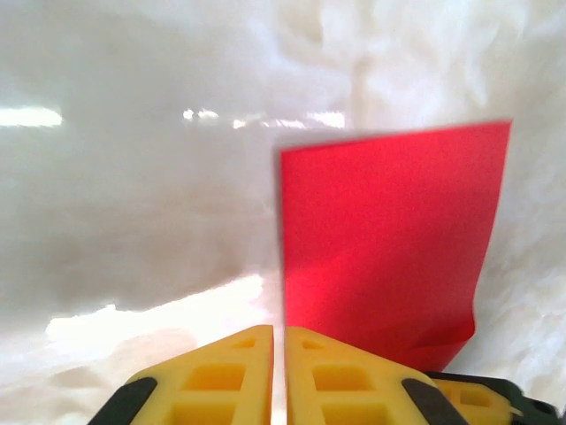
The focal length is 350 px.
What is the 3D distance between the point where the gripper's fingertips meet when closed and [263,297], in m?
0.023

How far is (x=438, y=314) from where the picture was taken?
154mm

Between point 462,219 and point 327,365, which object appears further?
point 462,219

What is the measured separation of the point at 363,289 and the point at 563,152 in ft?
0.356

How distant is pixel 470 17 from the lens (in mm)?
109

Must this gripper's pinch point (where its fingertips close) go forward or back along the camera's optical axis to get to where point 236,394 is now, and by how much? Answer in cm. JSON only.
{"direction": "back", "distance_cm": 3.4}

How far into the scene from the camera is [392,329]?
0.145m

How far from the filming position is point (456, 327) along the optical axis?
0.162 m

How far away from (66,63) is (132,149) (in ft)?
0.073

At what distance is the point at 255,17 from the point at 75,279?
0.081m

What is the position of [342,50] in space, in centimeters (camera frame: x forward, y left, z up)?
(9.7, -1.8, 4.6)

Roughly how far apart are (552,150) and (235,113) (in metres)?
0.138

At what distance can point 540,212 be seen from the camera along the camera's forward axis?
158mm

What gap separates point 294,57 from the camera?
92mm

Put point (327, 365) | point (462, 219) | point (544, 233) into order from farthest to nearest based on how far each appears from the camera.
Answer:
point (544, 233) → point (462, 219) → point (327, 365)

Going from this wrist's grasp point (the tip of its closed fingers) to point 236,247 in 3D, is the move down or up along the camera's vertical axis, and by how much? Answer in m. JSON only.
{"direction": "up", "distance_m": 0.025}

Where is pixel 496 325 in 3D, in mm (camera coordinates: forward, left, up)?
(176, -112, -56)

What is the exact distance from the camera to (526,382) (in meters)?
0.211

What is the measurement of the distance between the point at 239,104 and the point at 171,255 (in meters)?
0.046

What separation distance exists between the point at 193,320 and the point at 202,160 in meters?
0.050

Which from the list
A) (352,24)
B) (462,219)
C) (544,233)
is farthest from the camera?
(544,233)

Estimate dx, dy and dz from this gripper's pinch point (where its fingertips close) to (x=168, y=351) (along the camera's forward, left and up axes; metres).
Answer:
(0.015, 0.035, -0.008)

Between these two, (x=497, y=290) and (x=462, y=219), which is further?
(x=497, y=290)

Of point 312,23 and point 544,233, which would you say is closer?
point 312,23

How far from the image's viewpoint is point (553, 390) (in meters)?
0.229

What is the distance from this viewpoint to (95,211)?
87 mm

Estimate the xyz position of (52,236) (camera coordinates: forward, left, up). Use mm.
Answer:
(85, 55, -5)
